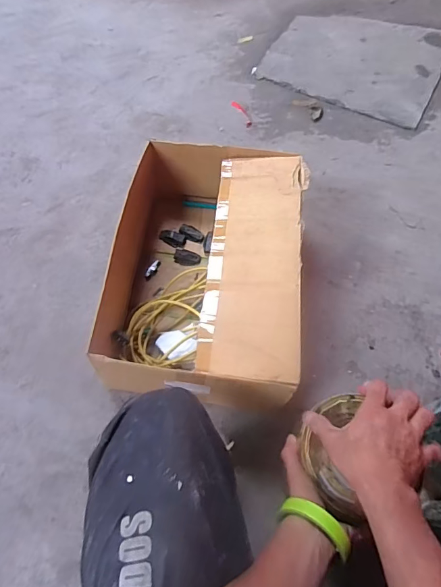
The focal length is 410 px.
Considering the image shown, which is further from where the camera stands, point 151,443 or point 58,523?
point 58,523

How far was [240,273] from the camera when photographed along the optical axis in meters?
0.768

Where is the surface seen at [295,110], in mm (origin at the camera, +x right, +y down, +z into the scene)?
(221, -549, 1202)

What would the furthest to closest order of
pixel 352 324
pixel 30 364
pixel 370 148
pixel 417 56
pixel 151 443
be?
pixel 417 56 > pixel 370 148 > pixel 352 324 > pixel 30 364 > pixel 151 443

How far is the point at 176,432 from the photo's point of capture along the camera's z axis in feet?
1.600

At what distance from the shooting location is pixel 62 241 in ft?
3.181

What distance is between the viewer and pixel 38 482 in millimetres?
745

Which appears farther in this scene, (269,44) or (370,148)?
(269,44)

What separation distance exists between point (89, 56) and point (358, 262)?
3.437ft

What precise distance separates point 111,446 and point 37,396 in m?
0.389

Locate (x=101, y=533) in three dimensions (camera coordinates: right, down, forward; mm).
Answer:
(-125, 248, 443)

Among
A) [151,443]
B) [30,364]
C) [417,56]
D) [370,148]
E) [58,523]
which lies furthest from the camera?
[417,56]

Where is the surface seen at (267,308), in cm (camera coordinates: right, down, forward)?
(7.8, 2.2, 72.3)

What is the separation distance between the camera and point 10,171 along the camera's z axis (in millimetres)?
1024

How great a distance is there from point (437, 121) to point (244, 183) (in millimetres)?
712

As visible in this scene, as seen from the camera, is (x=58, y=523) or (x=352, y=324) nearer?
(x=58, y=523)

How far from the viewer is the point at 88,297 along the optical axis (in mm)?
905

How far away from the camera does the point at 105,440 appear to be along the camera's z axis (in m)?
0.508

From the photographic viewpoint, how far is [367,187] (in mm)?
1092

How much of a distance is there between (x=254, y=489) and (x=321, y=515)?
275 mm

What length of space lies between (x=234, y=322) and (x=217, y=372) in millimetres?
93

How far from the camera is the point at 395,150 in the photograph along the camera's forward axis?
115.5cm

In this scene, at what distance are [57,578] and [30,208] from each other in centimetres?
77.0
